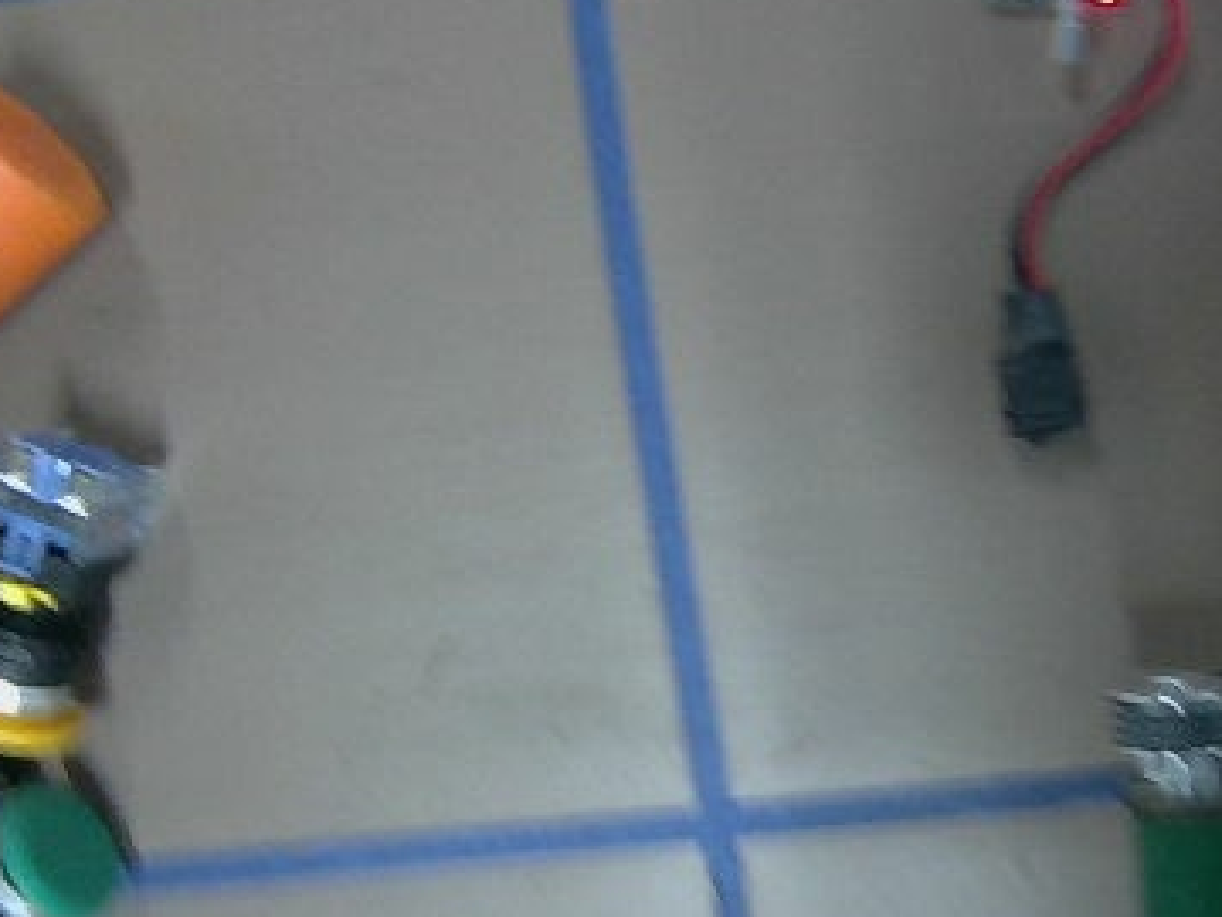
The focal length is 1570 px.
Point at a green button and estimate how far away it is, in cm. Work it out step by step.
Location: (59, 854)
Edge pixels: (2, 798), (105, 902)
Span in pixels = √((105 - 2)² + (902 - 798)²) = 146 px
Actual span ≈ 4.0 cm
Depth = focal length · actual span / span in pixels = 1570 · 4.0 / 146 = 43.0 cm
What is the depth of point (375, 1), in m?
0.412
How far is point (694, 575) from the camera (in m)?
0.427
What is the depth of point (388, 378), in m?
0.425
